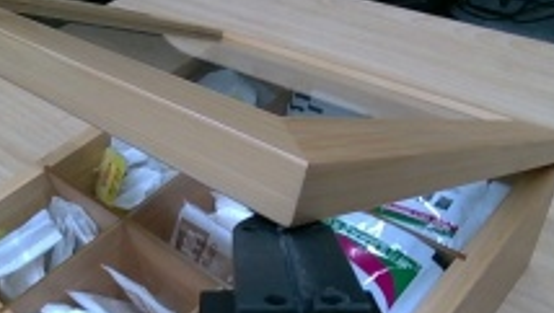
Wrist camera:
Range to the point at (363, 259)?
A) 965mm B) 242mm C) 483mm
B
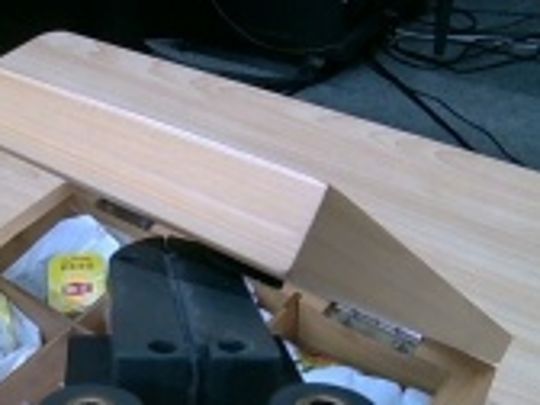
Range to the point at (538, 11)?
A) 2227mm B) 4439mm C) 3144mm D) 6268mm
A
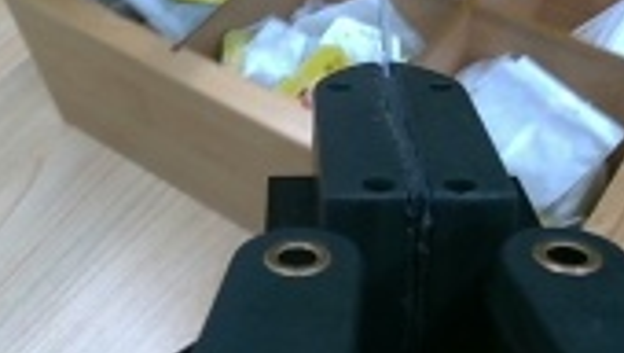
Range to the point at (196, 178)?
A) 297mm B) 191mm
A
